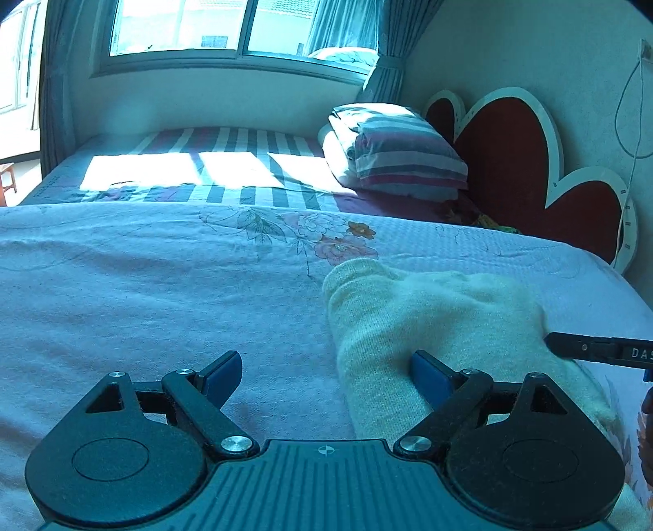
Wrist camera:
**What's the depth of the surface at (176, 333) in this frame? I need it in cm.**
16.3

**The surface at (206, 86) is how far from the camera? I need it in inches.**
49.8

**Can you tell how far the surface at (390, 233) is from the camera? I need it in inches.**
12.0

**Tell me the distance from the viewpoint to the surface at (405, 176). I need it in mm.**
1051

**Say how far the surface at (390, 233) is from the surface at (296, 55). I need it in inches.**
66.4

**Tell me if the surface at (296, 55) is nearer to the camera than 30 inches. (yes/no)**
No

